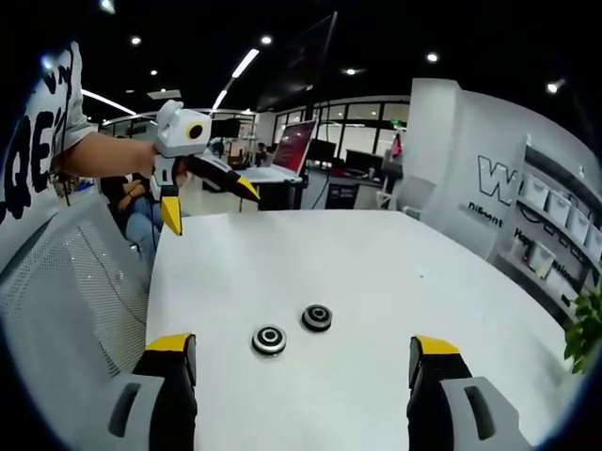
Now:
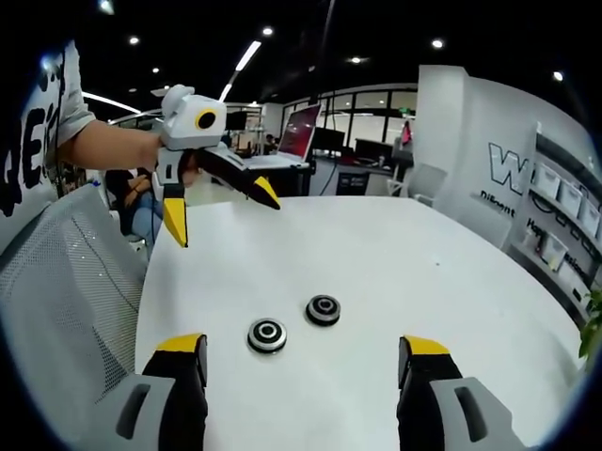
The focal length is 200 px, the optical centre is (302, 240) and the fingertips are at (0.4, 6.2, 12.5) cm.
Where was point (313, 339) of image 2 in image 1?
[309, 344]
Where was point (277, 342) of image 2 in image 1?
[278, 346]
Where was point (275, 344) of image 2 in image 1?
[276, 347]
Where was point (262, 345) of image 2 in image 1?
[265, 348]
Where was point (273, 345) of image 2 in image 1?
[274, 348]
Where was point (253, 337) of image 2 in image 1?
[257, 341]
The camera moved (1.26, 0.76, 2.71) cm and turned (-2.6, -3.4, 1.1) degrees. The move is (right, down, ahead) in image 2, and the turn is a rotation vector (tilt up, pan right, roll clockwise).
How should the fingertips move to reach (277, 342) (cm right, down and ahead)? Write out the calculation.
Same point in image 1: (278, 346)
Lens distortion: noticeable, but triangulation still works here
Corrected for the turn = (278, 346) rotated by (2.6, 3.4, -1.1) degrees = (292, 334)
Shift in x = 292 - 277 = 15 px
Pixels from centre = 292 - 302 = -10 px
Depth = (focal length * move right - pixels from centre * move ahead) / shift = (200 * 1.26 - (-10) * 2.71) / 15 = (252 - (-27.1)) / 15 = 279.1 / 15 = 18.6 cm
Right of the camera: about -2.6 cm
Down from the camera: about 10.6 cm
Offset = (right, down, depth) - fingertips = (-2.6, 10.6, 18.6) - (0.4, 6.2, 12.5) = (-3.0, 4.4, 6.1) cm
Between the fingers? no
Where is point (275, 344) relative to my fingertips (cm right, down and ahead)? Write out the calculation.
Same point in image 1: (276, 347)
Lens distortion: noticeable, but triangulation still works here
Corrected for the turn = (276, 347) rotated by (2.6, 3.4, -1.1) degrees = (290, 335)
Shift in x = 290 - 275 = 15 px
Pixels from centre = 290 - 302 = -12 px
Depth = (focal length * move right - pixels from centre * move ahead) / shift = (200 * 1.26 - (-12) * 2.71) / 15 = (252 - (-32.52)) / 15 = 284.52 / 15 = 19.0 cm
Right of the camera: about -2.9 cm
Down from the camera: about 11.1 cm
Offset = (right, down, depth) - fingertips = (-2.9, 11.1, 19.0) - (0.4, 6.2, 12.5) = (-3.3, 4.9, 6.5) cm
Between the fingers? no
